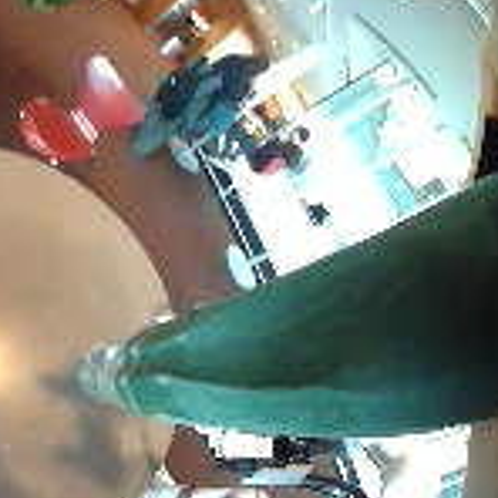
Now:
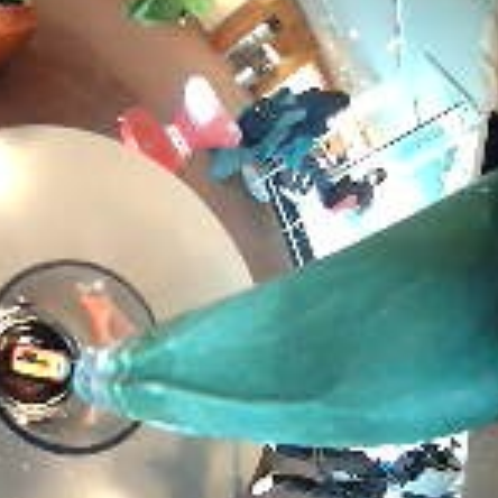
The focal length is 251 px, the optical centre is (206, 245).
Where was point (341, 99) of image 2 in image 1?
[263, 63]
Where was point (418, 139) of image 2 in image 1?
[348, 96]
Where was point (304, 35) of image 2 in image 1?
[232, 1]
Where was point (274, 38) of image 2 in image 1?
[200, 6]
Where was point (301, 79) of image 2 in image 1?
[230, 45]
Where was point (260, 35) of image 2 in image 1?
[186, 4]
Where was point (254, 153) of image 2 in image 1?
[175, 125]
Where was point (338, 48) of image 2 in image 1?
[268, 13]
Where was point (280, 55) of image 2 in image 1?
[208, 23]
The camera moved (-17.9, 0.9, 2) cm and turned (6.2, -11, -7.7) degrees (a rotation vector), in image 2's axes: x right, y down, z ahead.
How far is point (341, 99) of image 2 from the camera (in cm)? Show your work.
Match in image 1: (263, 63)
Lens distortion: too large to triangulate
Depth by eye ≈ 208.7 cm
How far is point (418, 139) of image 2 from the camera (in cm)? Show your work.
Match in image 1: (348, 96)
Lens distortion: too large to triangulate
Depth by eye ≈ 316.9 cm
